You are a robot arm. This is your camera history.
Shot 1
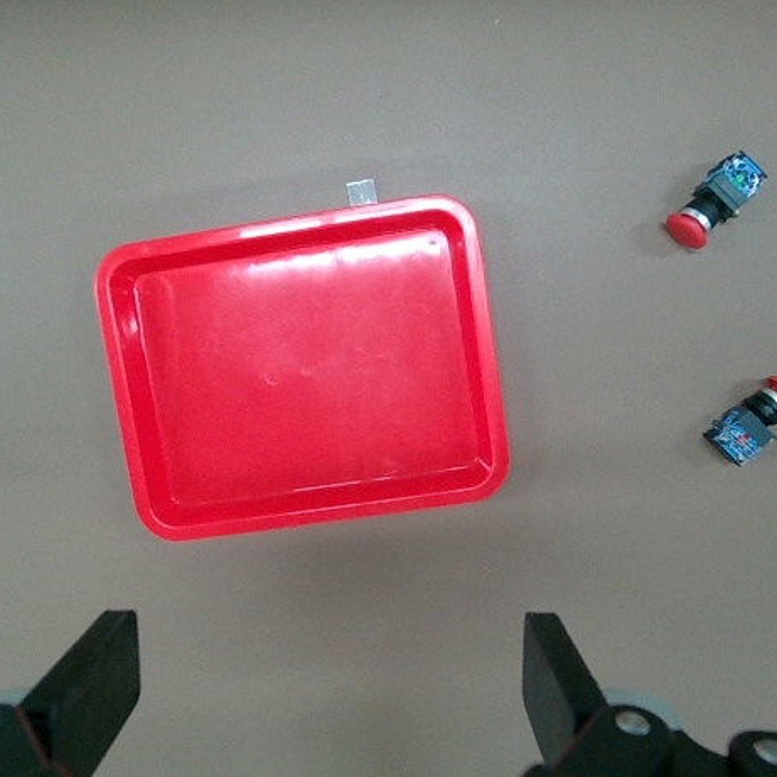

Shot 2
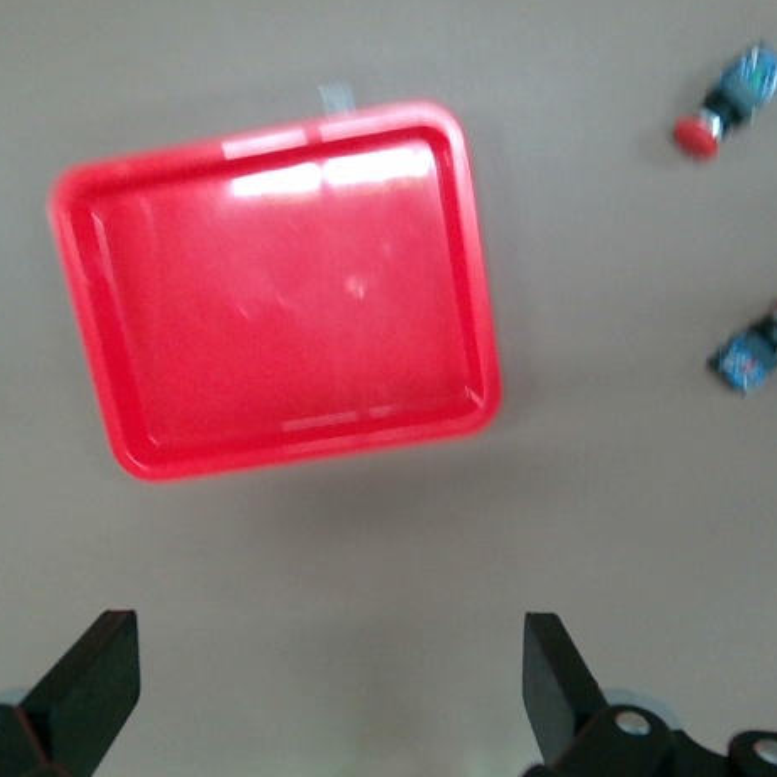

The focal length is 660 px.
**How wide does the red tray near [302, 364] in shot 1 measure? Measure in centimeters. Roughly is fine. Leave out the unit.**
33

